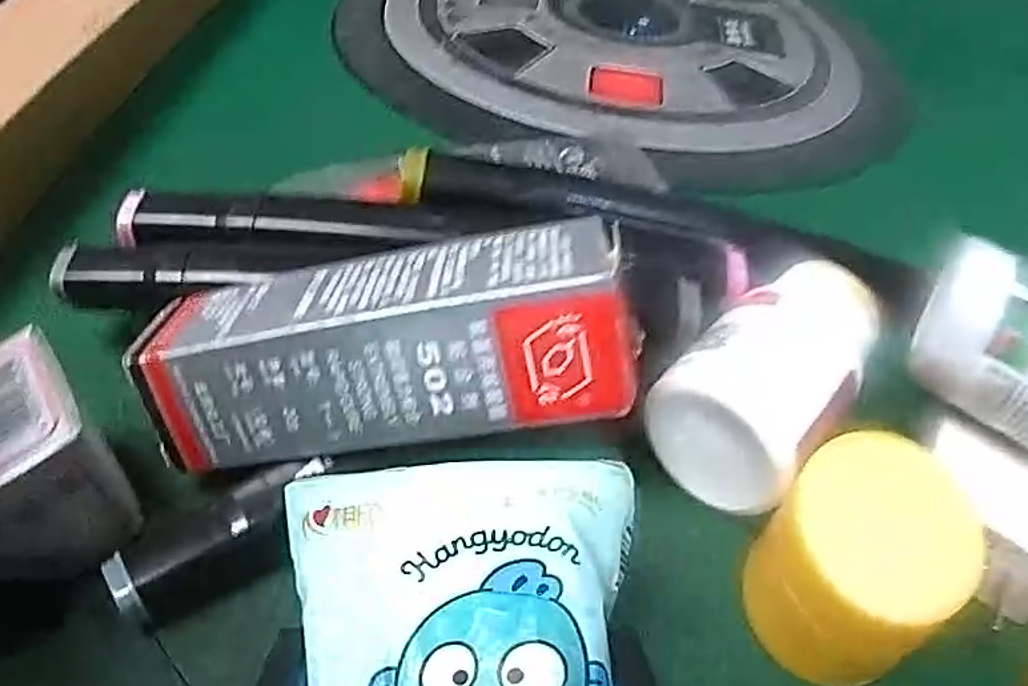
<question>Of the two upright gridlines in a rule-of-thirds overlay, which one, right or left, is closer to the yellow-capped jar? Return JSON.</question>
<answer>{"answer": "right"}</answer>
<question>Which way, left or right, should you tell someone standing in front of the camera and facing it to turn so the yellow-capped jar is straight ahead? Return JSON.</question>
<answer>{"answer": "left"}</answer>
